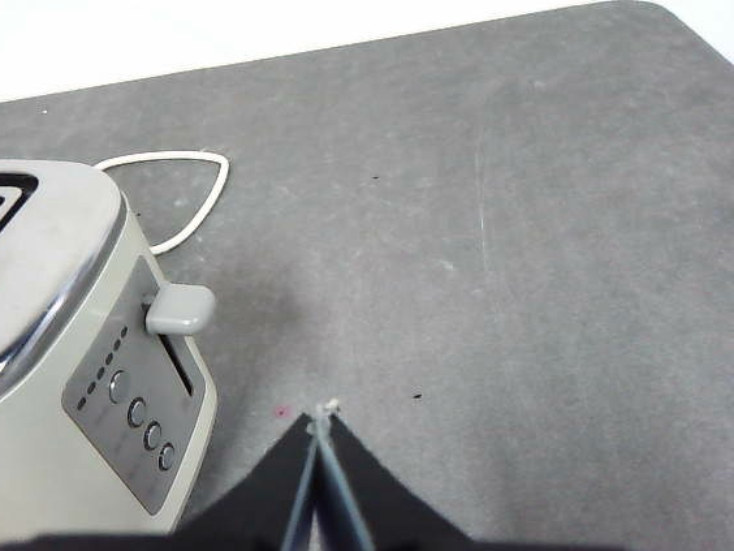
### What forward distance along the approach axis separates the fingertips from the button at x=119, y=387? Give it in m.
0.112

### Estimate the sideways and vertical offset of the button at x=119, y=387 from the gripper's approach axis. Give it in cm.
left: 9.1; down: 5.2

